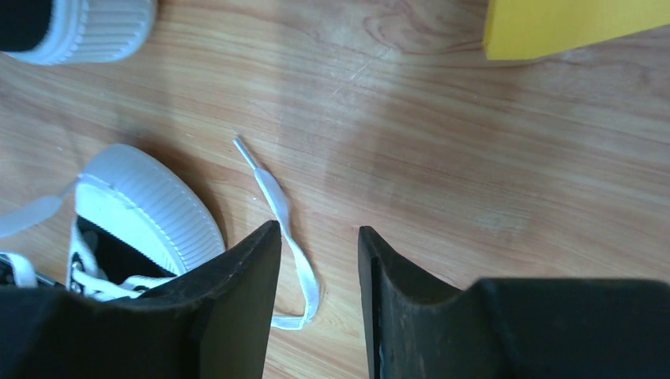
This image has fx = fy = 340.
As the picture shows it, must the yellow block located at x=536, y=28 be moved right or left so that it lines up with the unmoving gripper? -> Left
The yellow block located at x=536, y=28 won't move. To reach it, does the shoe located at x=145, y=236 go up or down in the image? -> Up
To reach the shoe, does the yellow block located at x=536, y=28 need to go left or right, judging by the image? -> Left
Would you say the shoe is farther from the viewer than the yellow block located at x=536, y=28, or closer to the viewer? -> Farther
